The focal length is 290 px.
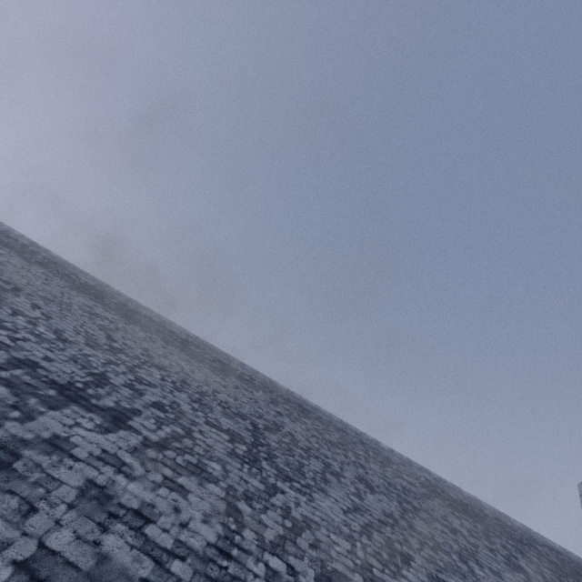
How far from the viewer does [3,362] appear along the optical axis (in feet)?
16.5

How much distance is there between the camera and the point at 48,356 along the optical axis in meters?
5.77

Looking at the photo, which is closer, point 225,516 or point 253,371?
point 225,516

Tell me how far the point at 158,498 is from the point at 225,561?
1220 millimetres

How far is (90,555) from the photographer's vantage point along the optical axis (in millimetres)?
3148

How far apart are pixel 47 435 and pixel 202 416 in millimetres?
2845

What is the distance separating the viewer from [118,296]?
33.8 feet

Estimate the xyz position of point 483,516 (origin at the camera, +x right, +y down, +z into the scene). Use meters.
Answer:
(5.79, 6.78, 8.77)

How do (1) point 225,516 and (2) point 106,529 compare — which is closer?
(2) point 106,529

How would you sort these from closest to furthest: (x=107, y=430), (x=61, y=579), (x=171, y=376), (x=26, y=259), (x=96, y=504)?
(x=61, y=579)
(x=96, y=504)
(x=107, y=430)
(x=171, y=376)
(x=26, y=259)

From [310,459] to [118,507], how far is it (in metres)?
4.40

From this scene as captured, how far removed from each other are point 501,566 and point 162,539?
793cm

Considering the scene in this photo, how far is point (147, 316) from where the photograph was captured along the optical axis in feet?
33.0

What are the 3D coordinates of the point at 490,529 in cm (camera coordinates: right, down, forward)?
(562, 672, 820)

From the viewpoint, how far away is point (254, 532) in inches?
172

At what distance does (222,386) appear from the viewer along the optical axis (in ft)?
27.1

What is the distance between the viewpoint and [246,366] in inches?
400

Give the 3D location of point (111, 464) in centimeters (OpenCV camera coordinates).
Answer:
(-261, 252, 423)

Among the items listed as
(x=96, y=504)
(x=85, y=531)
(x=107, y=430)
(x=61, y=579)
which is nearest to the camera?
(x=61, y=579)

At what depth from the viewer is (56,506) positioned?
340 centimetres

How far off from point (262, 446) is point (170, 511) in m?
2.72

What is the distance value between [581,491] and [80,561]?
1681 centimetres

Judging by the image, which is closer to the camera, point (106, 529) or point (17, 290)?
point (106, 529)
